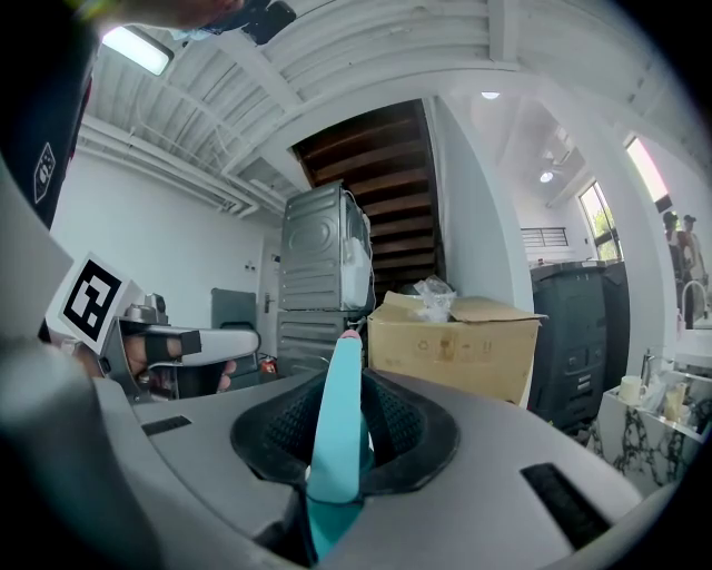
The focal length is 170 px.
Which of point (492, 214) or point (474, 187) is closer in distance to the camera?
point (492, 214)

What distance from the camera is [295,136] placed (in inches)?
44.06

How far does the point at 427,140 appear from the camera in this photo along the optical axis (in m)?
1.154

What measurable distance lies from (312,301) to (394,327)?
57.0cm

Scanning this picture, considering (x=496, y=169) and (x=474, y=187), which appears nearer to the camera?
(x=496, y=169)

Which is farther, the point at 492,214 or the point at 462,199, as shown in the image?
the point at 462,199

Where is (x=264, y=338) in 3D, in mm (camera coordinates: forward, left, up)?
(2306, 1380, -819)

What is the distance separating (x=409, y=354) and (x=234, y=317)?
2098 millimetres

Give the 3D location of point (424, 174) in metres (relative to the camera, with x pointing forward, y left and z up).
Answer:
(1.395, -0.670, 1.075)

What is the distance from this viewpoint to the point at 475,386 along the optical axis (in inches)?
15.34

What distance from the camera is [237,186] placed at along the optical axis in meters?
1.590

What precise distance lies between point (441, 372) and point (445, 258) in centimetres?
208.7

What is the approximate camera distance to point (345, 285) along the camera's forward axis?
36.14 inches

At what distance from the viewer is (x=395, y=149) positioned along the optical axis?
1288mm

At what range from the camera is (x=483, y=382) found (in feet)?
1.253

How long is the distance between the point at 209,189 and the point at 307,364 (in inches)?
83.95

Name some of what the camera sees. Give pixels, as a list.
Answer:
- bottle [337,435]

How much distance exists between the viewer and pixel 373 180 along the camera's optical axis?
156.5 cm
